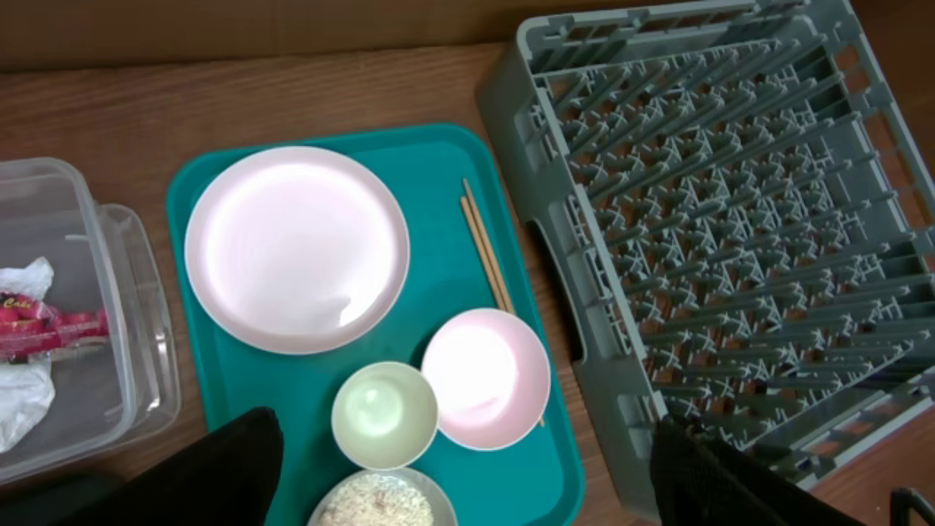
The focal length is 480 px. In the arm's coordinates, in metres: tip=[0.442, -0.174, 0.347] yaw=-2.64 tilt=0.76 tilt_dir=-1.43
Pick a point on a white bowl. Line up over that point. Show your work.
White bowl: pixel (384, 411)
Where the gripper would land: (347, 394)
Error right in the picture ≈ 0.029 m
Error up in the picture ≈ -0.012 m
Picture right, in the arm's axes = (cos(yaw), sin(yaw)) = (cos(-2.64), sin(-2.64)) = (-0.877, -0.481)
Picture up, in the arm's axes = (-sin(yaw), cos(yaw)) = (0.481, -0.877)
Move = error right × picture right + error up × picture up = 0.029 × (-0.877, -0.481) + (-0.012) × (0.481, -0.877) = (-0.031, -0.003) m
New position = tip + move = (0.442, -0.174) + (-0.031, -0.003) = (0.411, -0.177) m
Distance to move = √((-0.031)² + (-0.003)²) = 0.031 m
Lined up to begin with (within 0.02 m)? 0.031 ≥ 0.02, so no
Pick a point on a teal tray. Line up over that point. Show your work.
Teal tray: pixel (514, 487)
Where the gripper would land: (347, 394)
Error right in the picture ≈ 0.167 m
Error up in the picture ≈ -0.086 m
Picture right, in the arm's axes = (cos(yaw), sin(yaw)) = (cos(-2.64), sin(-2.64)) = (-0.877, -0.481)
Picture up, in the arm's axes = (-sin(yaw), cos(yaw)) = (0.481, -0.877)
Move = error right × picture right + error up × picture up = 0.167 × (-0.877, -0.481) + (-0.086) × (0.481, -0.877) = (-0.188, -0.005) m
New position = tip + move = (0.442, -0.174) + (-0.188, -0.005) = (0.254, -0.179) m
Distance to move = √((-0.188)² + (-0.005)²) = 0.188 m
Lined up to begin with (within 0.02 m)? 0.188 ≥ 0.02, so no
